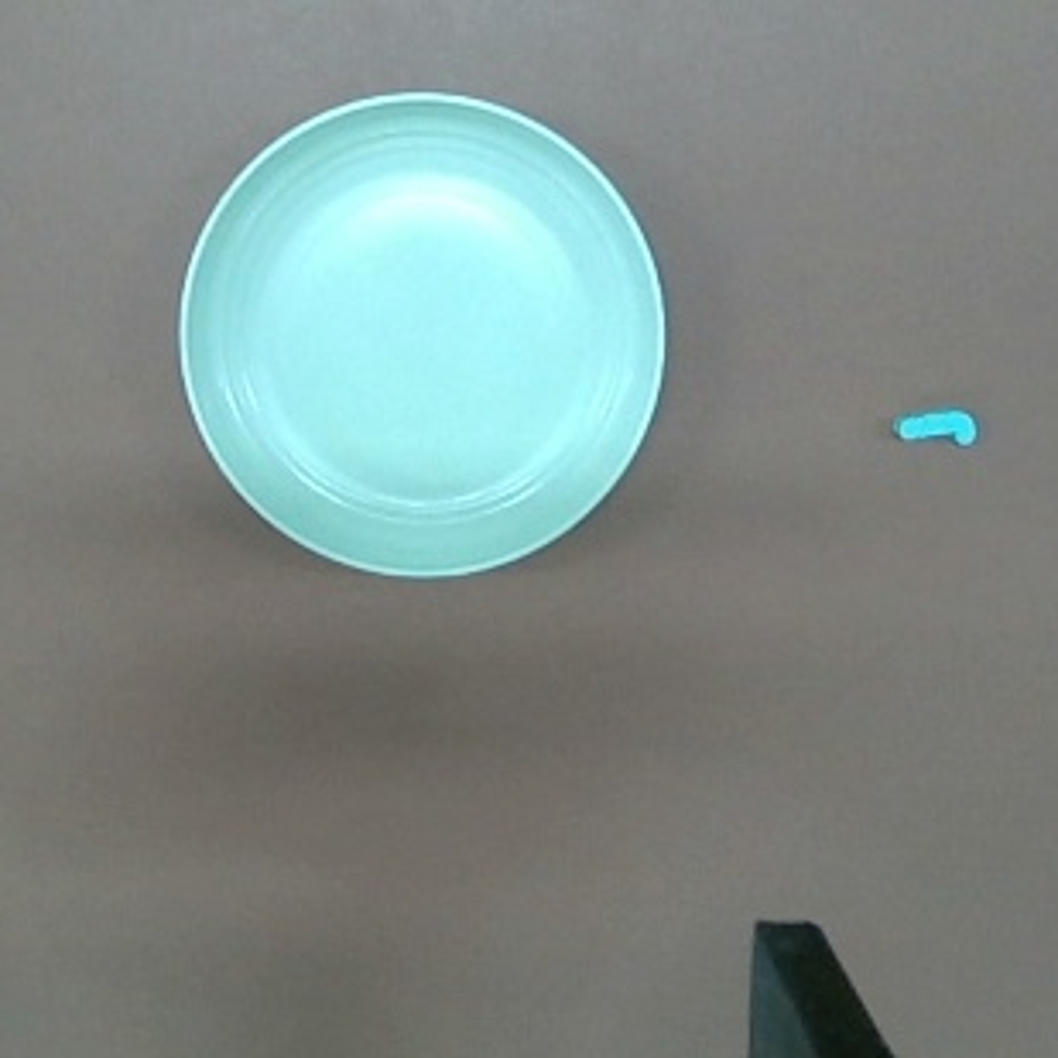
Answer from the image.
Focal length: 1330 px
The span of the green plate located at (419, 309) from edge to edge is 8 inches.
